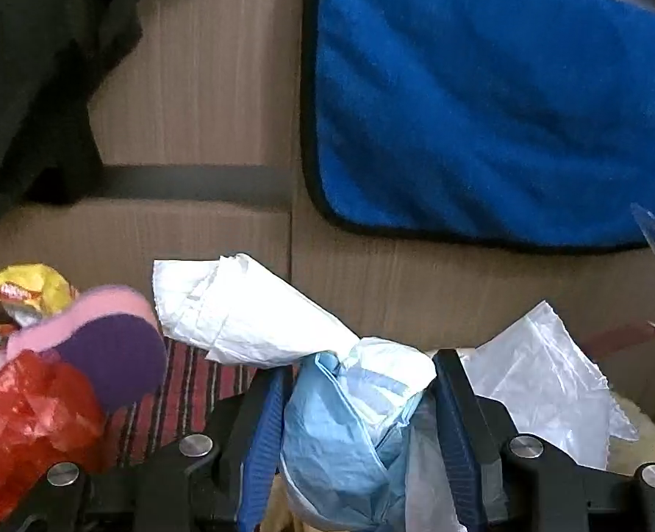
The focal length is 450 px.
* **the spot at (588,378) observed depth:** 11cm.
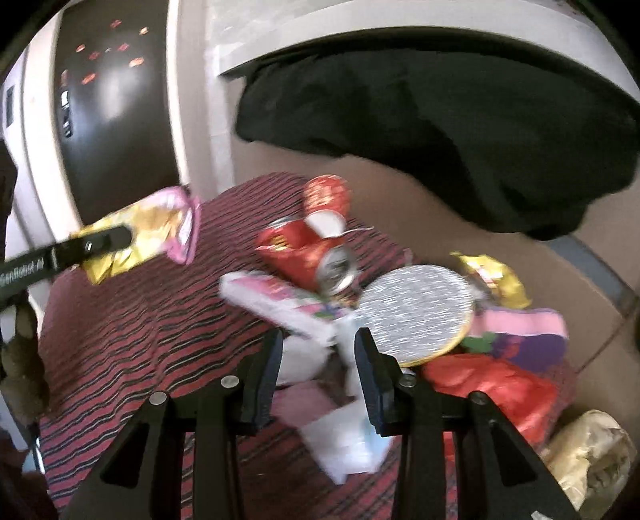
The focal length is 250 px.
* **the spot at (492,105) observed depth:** 13cm.
